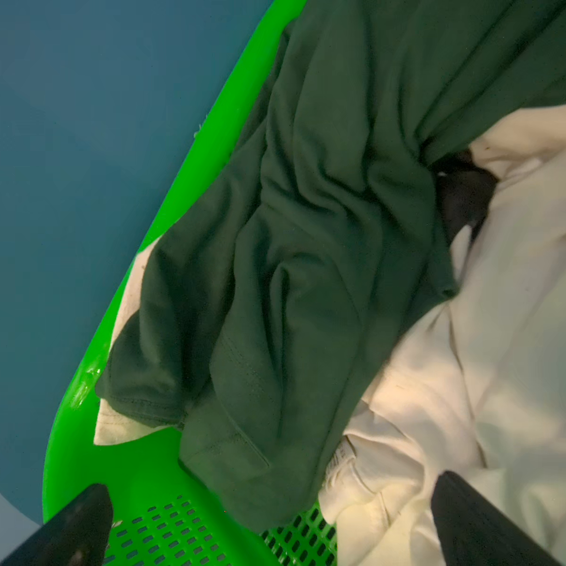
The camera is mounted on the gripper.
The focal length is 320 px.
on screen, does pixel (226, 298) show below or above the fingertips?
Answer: Above
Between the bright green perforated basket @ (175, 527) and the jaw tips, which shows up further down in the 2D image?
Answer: The bright green perforated basket @ (175, 527)
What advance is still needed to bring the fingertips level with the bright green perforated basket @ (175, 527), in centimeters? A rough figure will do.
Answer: Approx. 6 cm
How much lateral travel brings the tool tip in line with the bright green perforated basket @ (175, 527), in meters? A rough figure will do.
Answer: 0.06 m to the left
